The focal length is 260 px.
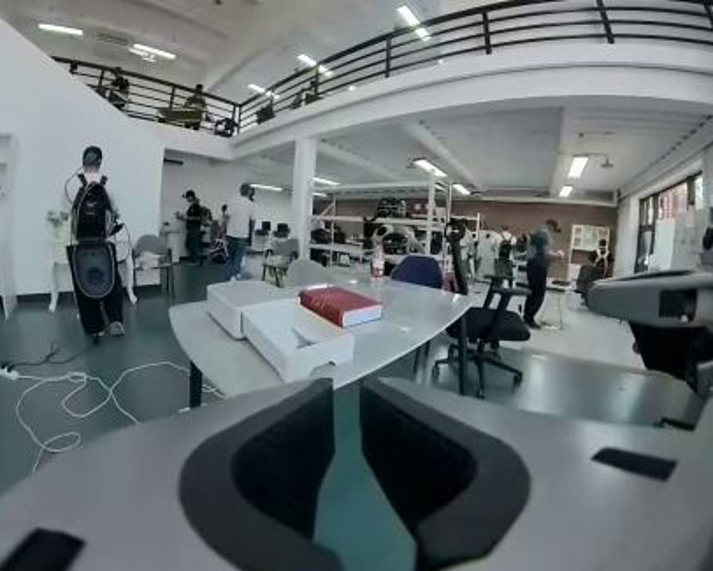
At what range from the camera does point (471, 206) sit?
6598 millimetres

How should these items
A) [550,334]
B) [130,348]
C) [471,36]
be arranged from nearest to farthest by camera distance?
1. [130,348]
2. [471,36]
3. [550,334]

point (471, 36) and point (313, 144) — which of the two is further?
point (313, 144)

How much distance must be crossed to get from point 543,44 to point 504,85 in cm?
58.4

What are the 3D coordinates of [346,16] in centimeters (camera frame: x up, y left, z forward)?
(563.5, 17.2, 393.4)

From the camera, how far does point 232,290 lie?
29.94 inches

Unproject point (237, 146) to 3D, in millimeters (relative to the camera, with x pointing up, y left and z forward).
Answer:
(2774, 2416, 4625)

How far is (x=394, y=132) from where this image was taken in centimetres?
389.7

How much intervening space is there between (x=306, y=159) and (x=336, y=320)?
3500mm

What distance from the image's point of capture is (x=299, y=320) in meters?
0.736

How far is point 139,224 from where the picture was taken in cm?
278.7

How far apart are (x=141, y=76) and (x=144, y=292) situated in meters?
4.001

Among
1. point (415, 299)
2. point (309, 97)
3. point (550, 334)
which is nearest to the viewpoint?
point (415, 299)

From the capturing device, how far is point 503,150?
154.18 inches

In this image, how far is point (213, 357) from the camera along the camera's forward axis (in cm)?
53.7

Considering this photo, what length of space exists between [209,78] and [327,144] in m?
4.868

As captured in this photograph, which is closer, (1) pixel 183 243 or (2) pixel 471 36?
(2) pixel 471 36

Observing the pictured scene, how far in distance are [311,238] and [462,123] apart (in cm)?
285.0

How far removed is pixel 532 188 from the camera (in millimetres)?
5738

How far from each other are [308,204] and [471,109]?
8.371 ft

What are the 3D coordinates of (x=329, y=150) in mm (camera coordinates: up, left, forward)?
(2514, 505, 4513)

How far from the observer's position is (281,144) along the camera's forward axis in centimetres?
390.9

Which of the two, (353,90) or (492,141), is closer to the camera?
(353,90)
